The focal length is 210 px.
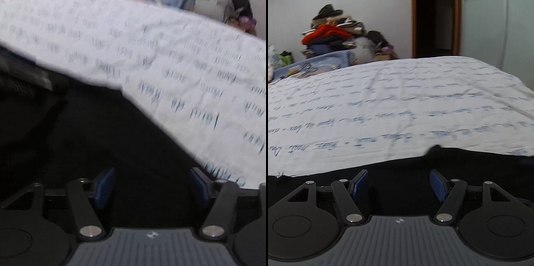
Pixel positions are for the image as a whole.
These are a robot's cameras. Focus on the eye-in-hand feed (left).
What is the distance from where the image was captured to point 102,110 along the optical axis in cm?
21.4

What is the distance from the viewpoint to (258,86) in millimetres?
297

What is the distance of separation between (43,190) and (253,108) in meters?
0.268

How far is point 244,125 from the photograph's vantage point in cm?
22.3

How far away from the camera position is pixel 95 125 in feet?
0.655

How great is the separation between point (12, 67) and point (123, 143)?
0.374 ft

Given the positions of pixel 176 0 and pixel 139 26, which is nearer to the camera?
pixel 139 26

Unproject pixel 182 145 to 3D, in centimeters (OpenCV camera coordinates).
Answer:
(4.7, 1.2, 19.6)

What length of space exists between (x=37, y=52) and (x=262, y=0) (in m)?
2.732

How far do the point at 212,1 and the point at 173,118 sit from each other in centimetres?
220.2

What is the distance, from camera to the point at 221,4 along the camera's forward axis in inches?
70.06

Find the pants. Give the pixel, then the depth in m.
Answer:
[91,139], 0.188 m

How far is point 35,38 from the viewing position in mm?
336

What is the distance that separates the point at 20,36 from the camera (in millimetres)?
336

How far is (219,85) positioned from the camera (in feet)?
0.929

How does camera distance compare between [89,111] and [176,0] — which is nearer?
[89,111]

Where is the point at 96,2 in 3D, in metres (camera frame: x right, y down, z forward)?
(-0.130, -0.420, 0.576)

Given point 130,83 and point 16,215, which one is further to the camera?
point 130,83
